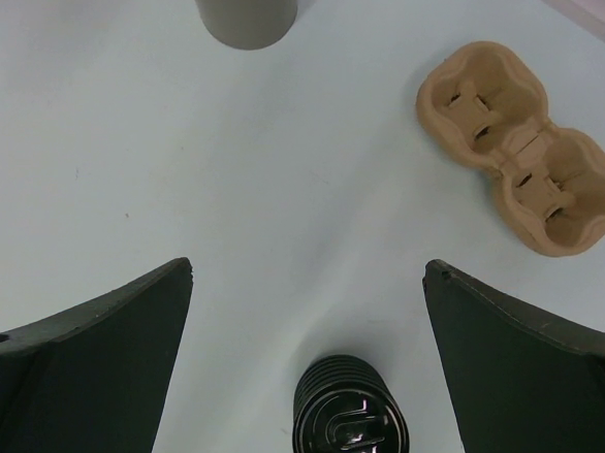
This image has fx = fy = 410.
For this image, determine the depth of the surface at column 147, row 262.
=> 40.7cm
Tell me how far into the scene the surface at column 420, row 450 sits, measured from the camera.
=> 39.7cm
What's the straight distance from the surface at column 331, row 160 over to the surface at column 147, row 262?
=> 21.4cm
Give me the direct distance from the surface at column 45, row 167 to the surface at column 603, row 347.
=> 47.4cm
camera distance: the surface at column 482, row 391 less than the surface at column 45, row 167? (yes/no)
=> yes
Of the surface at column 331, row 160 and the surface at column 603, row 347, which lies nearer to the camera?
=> the surface at column 603, row 347
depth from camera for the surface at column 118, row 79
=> 42.2cm
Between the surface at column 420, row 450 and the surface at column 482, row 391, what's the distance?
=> 35.5cm
